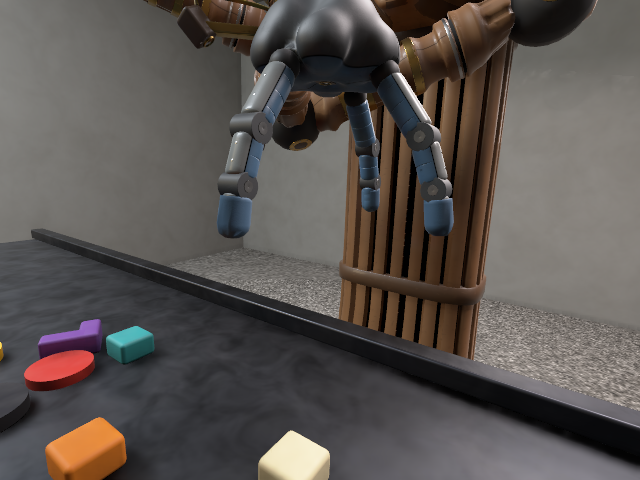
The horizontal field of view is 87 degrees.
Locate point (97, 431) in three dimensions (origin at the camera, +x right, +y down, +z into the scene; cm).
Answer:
(-21.5, 18.5, 32.5)

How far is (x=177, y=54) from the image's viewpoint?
3688 millimetres

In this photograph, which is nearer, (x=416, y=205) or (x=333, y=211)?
(x=416, y=205)

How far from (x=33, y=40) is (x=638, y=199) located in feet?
15.847

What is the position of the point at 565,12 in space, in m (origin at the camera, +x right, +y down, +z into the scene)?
(0.347, -0.322, 0.476)

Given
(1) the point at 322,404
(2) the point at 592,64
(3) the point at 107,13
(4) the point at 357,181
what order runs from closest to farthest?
(1) the point at 322,404 < (4) the point at 357,181 < (2) the point at 592,64 < (3) the point at 107,13

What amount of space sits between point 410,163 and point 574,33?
2.857 metres

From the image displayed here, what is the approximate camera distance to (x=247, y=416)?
0.398 meters

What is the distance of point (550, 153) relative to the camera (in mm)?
2757

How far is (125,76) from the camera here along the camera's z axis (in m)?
3.281

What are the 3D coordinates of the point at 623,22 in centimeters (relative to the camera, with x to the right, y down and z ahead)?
(217.2, -155.7, 240.9)

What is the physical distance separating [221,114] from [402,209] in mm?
4069

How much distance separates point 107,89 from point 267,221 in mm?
2242

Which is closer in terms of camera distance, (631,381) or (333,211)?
(631,381)

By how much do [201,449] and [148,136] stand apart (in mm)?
3845

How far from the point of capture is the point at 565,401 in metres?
0.387

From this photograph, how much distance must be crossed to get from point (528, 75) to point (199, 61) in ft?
11.160

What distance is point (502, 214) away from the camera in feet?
9.891

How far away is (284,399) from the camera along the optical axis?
0.430 m

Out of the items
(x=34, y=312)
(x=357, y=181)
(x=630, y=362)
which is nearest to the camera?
(x=34, y=312)

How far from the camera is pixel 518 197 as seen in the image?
2927mm

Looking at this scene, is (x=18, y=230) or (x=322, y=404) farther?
(x=18, y=230)

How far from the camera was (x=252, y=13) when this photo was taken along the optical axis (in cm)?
67.8
